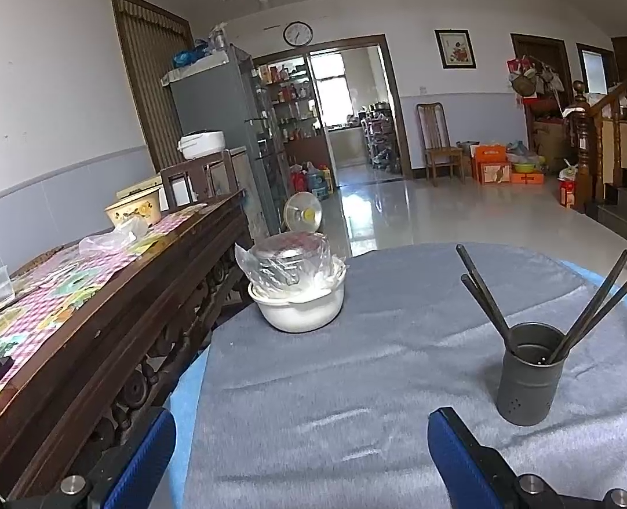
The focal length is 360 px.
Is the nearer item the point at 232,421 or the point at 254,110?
the point at 232,421

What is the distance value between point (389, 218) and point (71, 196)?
2.588 metres

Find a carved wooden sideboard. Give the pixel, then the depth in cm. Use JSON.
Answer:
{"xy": [114, 334], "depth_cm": 44.0}

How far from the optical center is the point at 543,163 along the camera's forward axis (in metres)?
3.860

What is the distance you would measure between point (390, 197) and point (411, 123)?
1.279 m

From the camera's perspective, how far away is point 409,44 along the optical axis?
3999 millimetres

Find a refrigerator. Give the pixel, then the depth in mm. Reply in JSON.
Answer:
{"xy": [218, 109], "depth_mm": 2776}

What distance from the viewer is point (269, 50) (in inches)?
163.12

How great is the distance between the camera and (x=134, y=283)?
1.648 ft

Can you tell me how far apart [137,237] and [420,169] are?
448.6 centimetres

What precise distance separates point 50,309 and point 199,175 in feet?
4.304

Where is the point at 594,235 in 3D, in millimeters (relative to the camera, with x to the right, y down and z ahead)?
(2201, -265, 2167)

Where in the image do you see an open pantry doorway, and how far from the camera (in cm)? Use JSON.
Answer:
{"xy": [334, 109], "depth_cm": 474.5}

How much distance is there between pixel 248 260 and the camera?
1.988 feet

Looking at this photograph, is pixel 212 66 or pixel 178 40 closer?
pixel 212 66

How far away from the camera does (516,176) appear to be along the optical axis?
12.395 ft

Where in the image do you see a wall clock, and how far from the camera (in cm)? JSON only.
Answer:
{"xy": [298, 33], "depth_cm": 404.2}

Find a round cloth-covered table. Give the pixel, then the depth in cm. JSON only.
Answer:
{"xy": [357, 439], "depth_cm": 38.3}

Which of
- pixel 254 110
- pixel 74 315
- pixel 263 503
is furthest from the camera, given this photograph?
pixel 254 110

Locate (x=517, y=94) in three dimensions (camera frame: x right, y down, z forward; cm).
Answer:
(281.3, -236.1, 404.4)

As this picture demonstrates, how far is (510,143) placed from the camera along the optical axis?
14.111 ft

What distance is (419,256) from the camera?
2.742 feet
